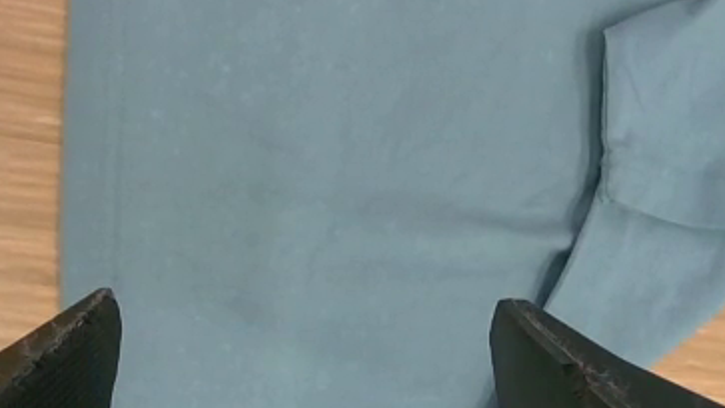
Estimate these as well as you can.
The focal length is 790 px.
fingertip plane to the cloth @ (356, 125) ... 169 mm
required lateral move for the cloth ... right
